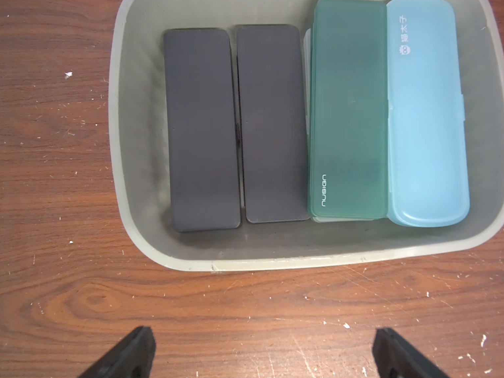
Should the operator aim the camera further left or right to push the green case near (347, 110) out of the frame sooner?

left

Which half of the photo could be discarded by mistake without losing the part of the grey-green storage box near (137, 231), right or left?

right

